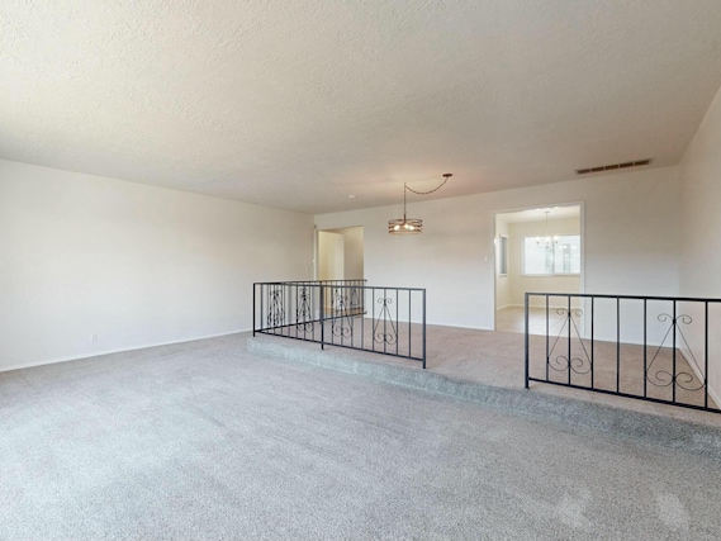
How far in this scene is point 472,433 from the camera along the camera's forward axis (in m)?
2.65

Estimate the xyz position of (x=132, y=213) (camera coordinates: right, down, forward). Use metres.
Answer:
(-3.62, -0.91, 5.47)

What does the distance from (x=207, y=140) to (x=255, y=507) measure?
11.2 ft

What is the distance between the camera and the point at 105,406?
3.26 meters

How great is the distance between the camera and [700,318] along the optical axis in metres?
3.40

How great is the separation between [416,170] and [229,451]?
3911mm

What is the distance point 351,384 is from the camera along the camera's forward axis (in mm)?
3800

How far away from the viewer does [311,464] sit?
2266mm

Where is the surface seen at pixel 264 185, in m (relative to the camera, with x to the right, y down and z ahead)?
(-1.59, -1.40, 5.66)

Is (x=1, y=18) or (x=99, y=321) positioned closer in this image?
(x=1, y=18)

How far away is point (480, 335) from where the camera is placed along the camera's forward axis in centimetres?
554

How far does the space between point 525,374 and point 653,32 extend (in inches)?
105

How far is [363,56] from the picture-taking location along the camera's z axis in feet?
7.36

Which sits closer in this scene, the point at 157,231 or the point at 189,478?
the point at 189,478

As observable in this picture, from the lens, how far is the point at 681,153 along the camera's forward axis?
13.4 ft

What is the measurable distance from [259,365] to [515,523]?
3564 mm

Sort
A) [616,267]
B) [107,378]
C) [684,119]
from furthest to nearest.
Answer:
[616,267], [107,378], [684,119]

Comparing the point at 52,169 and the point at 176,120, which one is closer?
the point at 176,120

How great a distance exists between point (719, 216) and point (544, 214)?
6.15m

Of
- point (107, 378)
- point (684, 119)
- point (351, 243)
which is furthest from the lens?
point (351, 243)

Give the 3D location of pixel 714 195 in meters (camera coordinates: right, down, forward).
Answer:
(3.01, -0.64, 2.86)

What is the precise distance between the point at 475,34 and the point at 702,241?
123 inches

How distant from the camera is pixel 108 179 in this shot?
521 cm
